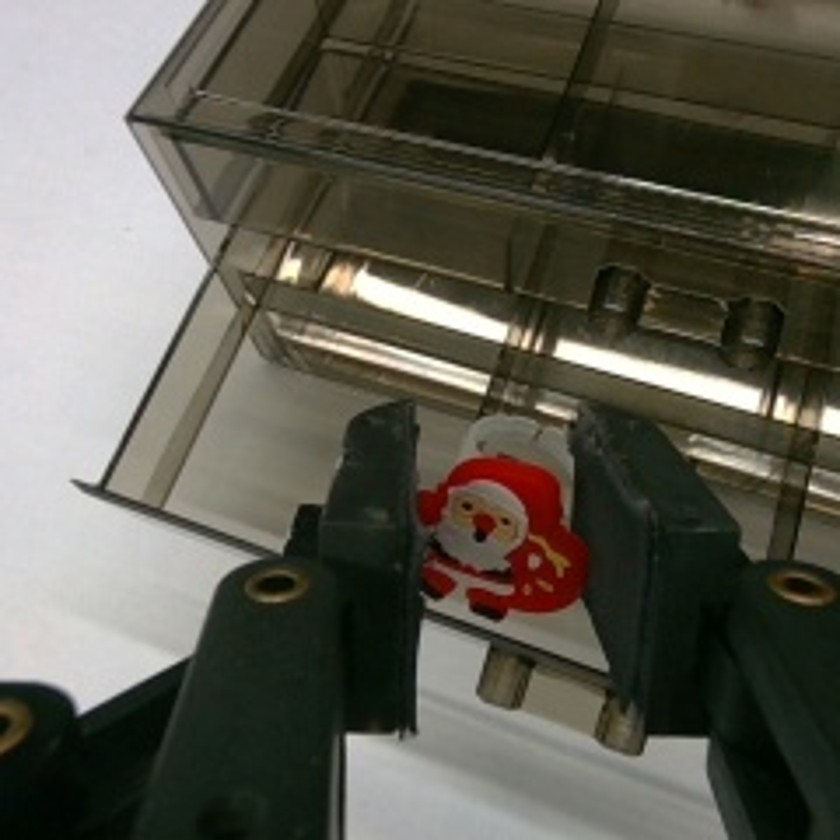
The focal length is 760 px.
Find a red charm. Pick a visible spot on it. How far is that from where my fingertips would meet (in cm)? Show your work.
Where the fingertips would meet: pixel (493, 463), depth ≈ 11.2 cm
Red charm: pixel (509, 551), depth ≈ 9.1 cm
Forward = object depth - fingertip depth = 9.1 - 11.2 = -2.1 cm
Right of the fingertips ≈ 0.0 cm
Down from the fingertips ≈ 0.9 cm
Total distance = √(forward² + right² + down²) = √((-2.1)² + 0.0² + 0.9²) = 2.3 cm
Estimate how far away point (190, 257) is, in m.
0.267
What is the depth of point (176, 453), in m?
0.188
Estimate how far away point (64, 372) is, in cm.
25.2
